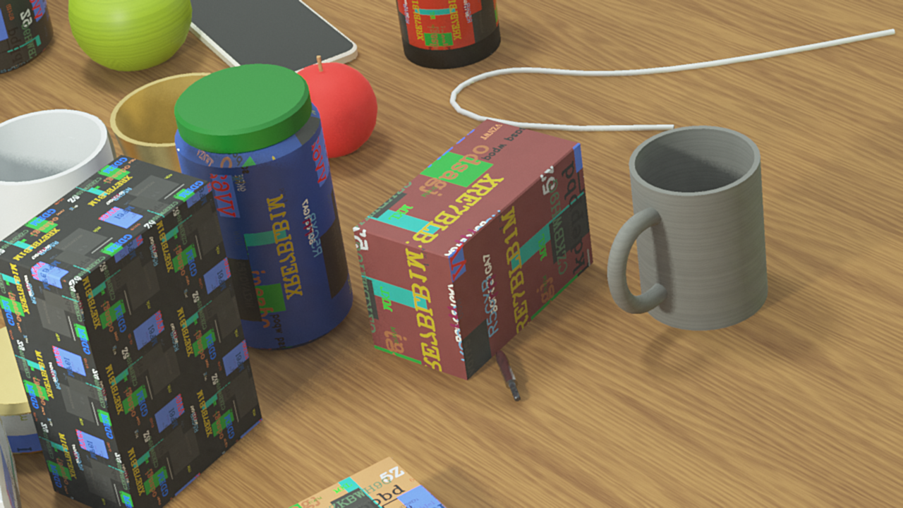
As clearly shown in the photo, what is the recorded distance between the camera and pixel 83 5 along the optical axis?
4.925 feet

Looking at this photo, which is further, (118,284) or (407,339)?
(407,339)

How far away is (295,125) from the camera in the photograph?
1.181 m

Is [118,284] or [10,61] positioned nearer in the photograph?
[118,284]

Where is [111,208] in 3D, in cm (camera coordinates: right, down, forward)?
(-16.8, -2.2, 110.2)

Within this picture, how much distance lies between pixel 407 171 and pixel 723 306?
266 millimetres

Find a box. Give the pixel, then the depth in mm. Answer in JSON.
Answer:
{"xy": [128, 335], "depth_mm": 1091}

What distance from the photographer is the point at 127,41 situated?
1.499 m

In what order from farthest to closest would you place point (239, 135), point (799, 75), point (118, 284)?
point (799, 75) > point (239, 135) > point (118, 284)

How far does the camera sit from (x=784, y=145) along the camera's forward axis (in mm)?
1359

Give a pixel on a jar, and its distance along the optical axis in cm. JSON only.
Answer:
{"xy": [269, 200], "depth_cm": 118.8}

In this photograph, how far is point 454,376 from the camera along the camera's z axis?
1208mm

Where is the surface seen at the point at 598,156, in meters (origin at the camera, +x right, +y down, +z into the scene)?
(0.091, -0.060, 1.376)

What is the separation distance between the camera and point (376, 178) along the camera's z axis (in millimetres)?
1387

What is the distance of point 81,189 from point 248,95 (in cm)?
12.0

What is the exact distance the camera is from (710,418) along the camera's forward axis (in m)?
1.152

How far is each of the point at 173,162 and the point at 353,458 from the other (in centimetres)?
23.9

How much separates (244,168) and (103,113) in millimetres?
351

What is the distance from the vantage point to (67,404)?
111.3cm
